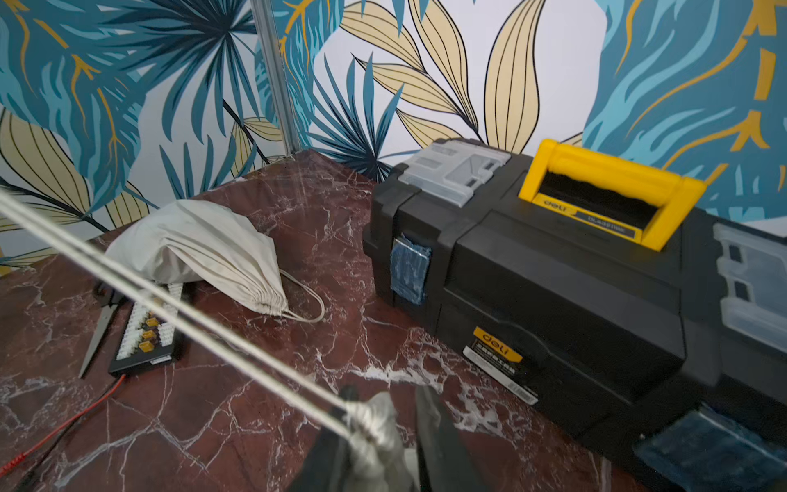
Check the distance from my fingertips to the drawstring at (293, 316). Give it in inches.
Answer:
~13.0in.
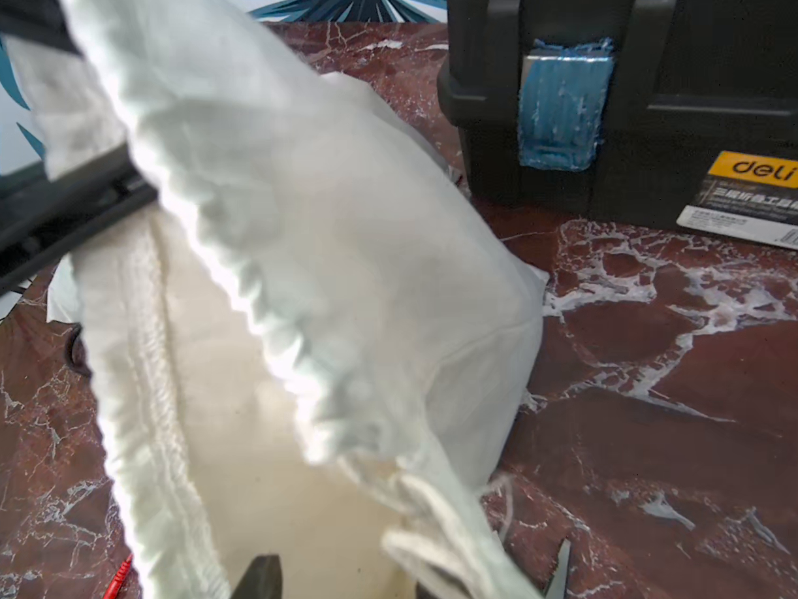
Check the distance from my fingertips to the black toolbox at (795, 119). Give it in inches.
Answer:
~11.6in.
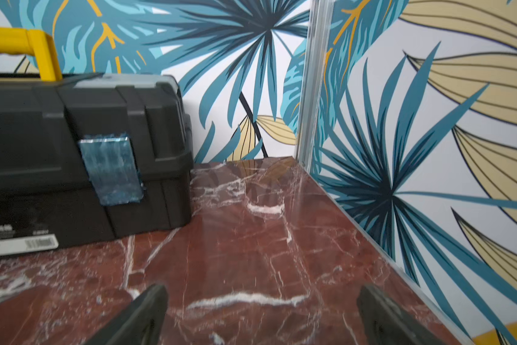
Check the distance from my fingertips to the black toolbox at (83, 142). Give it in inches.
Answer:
~9.2in.
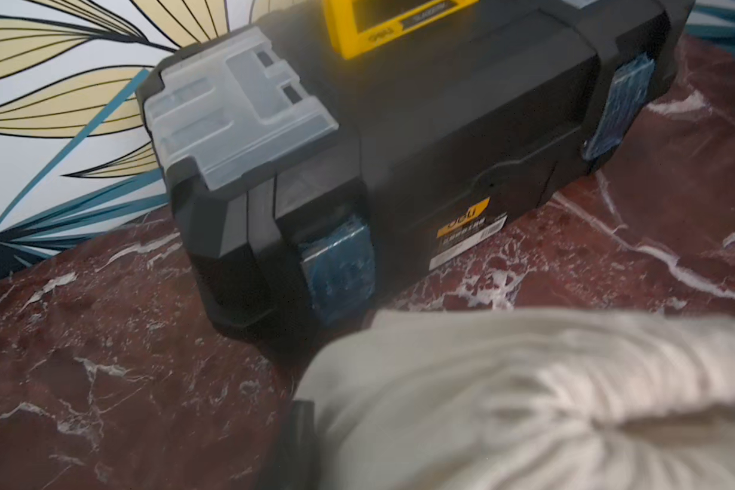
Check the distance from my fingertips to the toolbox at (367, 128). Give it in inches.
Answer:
~6.5in.
